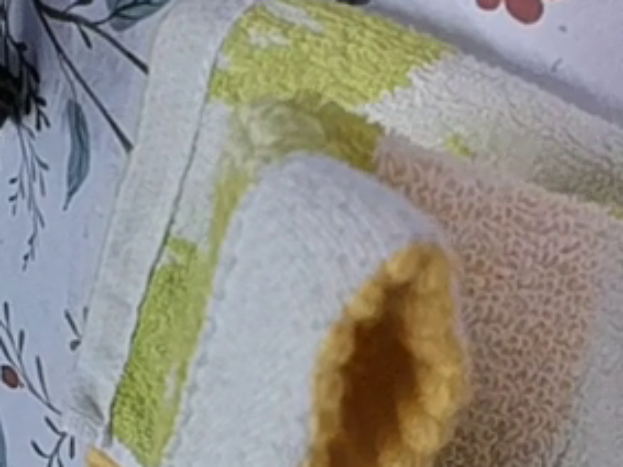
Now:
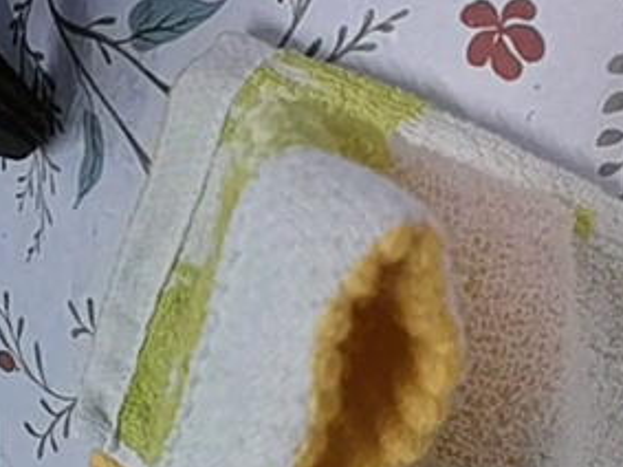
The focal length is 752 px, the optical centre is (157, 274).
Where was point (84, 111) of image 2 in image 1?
[68, 101]
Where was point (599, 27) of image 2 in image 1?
out of view
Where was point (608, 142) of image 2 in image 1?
out of view
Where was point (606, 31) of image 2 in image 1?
out of view
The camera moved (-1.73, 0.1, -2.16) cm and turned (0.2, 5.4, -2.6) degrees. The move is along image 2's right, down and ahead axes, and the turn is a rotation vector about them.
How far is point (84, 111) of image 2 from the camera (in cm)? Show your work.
In image 1: (68, 101)
Lens distortion: small
With the camera's turn undone = (68, 101) rotated by (-0.2, -5.4, 2.6) degrees = (3, 96)
Parallax in x = 3 - 84 = -81 px
Pixels from centre = 3 - 157 = -154 px
Depth = (focal length · move right - pixels from centre · move ahead) / parallax = (752 · (-1.73) - (-154) · (-2.16)) / (-81) = (-1300.96 - 332.64) / (-81) = -1633.6 / (-81) = 20.2 cm
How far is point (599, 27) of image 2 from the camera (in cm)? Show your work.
In image 1: out of view, so can't triangulate
Depth by eye ≈ 11.2 cm
